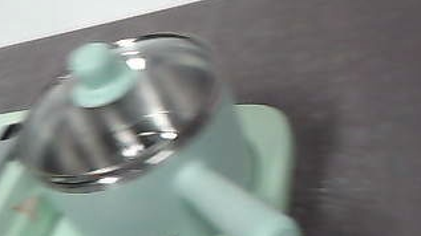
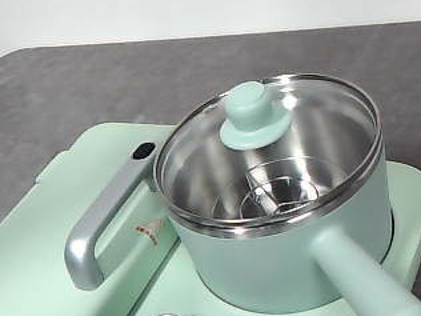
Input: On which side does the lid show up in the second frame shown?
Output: right
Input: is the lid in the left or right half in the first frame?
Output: left
